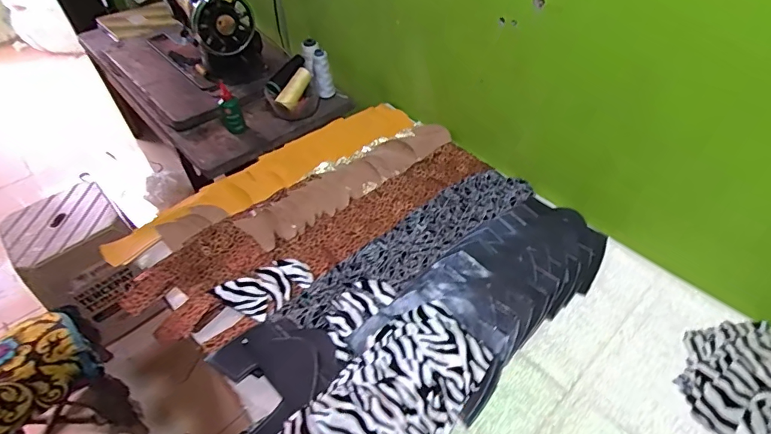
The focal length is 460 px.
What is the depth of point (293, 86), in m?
1.027
